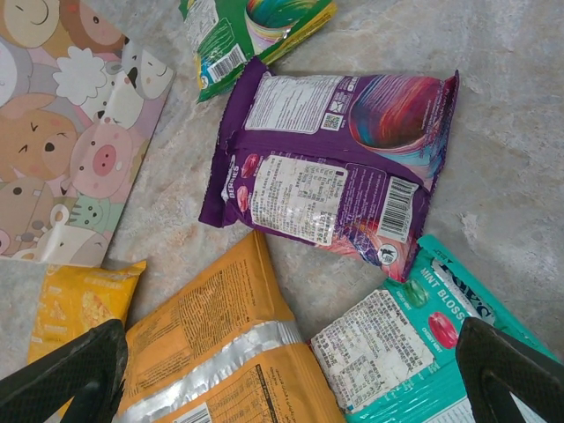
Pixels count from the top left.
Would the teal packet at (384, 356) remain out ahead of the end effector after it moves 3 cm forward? Yep.
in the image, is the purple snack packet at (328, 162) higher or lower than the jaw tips Higher.
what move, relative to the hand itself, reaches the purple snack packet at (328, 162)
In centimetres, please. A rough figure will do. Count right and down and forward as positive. (+2, -1, +13)
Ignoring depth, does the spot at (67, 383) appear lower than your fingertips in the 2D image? Yep.
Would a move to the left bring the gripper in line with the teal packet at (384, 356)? Nope.
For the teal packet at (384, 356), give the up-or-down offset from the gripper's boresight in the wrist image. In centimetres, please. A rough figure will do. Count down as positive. +8
